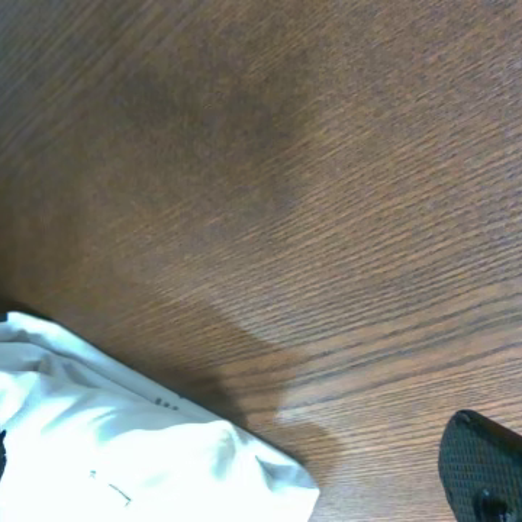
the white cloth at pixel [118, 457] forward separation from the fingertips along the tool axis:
91 millimeters
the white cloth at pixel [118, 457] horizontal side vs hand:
Left
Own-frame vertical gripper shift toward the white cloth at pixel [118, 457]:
Down
